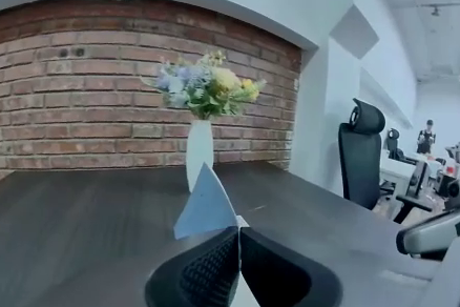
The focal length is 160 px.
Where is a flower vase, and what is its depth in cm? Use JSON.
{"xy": [200, 137], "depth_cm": 39.8}
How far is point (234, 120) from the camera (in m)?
0.73
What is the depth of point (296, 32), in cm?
61.6
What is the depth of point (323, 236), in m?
0.30
